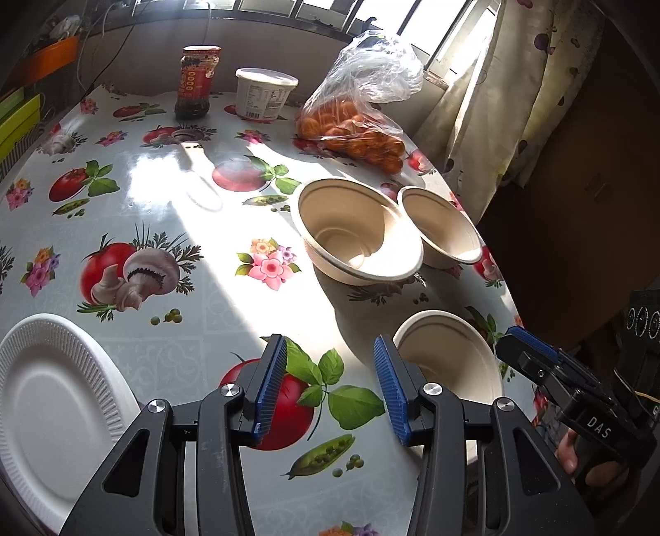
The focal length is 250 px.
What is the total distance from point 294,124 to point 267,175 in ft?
0.692

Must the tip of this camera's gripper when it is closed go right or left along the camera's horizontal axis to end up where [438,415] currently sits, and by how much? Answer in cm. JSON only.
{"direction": "right", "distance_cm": 3.4}

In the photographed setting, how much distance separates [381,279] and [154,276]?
18.4 centimetres

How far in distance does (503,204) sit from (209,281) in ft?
3.562

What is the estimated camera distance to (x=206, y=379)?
15.0 cm

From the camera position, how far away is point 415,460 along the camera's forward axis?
0.160 meters

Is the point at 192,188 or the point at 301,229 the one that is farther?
the point at 192,188

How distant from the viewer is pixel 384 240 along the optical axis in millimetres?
270

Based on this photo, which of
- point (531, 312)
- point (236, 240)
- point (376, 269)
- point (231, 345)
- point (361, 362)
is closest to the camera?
point (231, 345)

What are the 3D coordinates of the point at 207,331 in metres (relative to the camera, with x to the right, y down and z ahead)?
(-0.089, 0.040, 0.169)

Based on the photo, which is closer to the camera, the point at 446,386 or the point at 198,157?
the point at 446,386

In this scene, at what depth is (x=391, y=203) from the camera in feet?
0.859

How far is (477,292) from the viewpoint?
0.319m

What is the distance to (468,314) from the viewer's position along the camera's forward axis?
0.284m

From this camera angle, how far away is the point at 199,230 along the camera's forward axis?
8.45 inches

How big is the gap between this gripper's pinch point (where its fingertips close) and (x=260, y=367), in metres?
0.045

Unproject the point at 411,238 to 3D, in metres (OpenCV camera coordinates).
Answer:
(0.084, -0.039, 0.243)

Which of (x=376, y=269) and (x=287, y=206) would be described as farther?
(x=287, y=206)

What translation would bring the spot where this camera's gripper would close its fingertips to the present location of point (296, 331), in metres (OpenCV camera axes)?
(-0.025, 0.009, 0.066)

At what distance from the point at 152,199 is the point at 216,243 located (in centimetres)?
9.9

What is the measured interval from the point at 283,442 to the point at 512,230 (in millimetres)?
1068

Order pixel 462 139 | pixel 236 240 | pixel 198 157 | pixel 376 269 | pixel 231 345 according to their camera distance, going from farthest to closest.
1. pixel 462 139
2. pixel 198 157
3. pixel 376 269
4. pixel 236 240
5. pixel 231 345

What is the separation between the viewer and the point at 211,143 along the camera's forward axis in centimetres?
30.2

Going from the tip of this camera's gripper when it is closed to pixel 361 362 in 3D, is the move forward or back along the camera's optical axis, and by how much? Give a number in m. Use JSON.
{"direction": "forward", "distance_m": 0.070}

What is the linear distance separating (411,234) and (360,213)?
6.1cm

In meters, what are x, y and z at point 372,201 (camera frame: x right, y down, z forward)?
(0.049, -0.082, 0.266)

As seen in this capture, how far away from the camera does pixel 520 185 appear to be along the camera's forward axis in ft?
2.460
